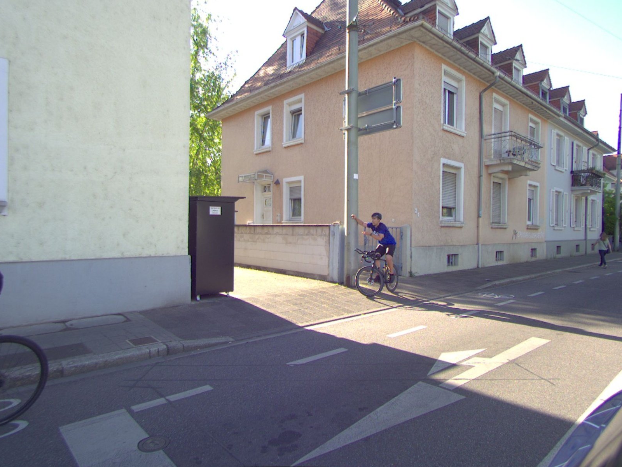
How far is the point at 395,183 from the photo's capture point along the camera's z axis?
1281 cm

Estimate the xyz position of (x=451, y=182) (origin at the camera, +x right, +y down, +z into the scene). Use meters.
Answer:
(5.10, -1.79, 14.43)

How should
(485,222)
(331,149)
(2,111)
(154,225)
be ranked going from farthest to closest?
(485,222) → (331,149) → (154,225) → (2,111)

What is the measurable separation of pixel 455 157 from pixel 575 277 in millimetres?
5528

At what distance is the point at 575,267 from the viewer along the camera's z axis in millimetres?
17184

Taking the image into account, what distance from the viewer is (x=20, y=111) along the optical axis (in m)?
5.24

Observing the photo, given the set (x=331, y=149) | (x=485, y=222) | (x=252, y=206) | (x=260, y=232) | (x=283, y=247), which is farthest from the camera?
(x=252, y=206)

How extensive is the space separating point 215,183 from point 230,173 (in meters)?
9.40

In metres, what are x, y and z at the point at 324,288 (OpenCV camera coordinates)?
(0.30, 1.23, 9.03)

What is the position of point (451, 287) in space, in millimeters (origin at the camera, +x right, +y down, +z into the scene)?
(3732, 1377, 10609)

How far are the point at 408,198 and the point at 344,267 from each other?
3769mm

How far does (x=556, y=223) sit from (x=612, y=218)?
591 inches

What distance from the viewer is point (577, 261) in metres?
19.2

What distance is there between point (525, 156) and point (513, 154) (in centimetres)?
127

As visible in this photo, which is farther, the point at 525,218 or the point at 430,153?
the point at 525,218

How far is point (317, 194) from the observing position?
1542 centimetres

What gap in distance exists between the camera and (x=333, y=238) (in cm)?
1010

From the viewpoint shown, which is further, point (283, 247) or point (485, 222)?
point (485, 222)

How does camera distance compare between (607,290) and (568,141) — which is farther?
(568,141)

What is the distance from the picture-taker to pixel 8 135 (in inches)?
203

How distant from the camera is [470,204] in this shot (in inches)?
590

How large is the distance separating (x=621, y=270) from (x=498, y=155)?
6764mm

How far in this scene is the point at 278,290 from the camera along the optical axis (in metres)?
8.51
